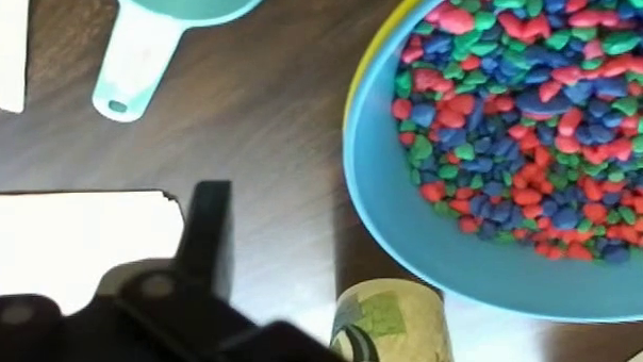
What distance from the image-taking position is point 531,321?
44.7 cm

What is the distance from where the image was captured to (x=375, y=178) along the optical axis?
0.268 meters

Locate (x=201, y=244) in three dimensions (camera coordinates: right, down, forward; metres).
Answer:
(-0.020, 0.010, 0.128)

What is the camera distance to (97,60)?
318 millimetres

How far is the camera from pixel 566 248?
30.9 centimetres

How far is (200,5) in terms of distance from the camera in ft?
0.858

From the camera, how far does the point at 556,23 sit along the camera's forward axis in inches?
9.34

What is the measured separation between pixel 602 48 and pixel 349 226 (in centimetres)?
17.8

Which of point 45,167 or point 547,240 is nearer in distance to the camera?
point 547,240

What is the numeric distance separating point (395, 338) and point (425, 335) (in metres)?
0.017

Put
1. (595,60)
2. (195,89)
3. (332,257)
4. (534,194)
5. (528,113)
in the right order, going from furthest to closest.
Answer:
(332,257) > (195,89) > (534,194) > (528,113) > (595,60)

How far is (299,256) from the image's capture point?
0.411 metres

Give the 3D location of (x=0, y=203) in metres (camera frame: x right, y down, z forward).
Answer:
(-0.163, 0.011, 0.392)

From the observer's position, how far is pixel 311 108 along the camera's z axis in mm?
333

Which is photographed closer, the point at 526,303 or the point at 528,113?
the point at 528,113

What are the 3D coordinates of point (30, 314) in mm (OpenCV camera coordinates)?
(-39, 18, 106)

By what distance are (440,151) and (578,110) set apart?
0.049 m

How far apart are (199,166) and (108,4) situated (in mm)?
95

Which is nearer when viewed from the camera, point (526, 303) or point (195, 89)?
point (526, 303)

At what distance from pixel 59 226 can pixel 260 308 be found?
0.123 m

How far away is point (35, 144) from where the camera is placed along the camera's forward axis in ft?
1.173

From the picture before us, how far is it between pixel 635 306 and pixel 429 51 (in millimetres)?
130

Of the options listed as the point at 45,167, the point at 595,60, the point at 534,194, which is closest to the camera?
the point at 595,60
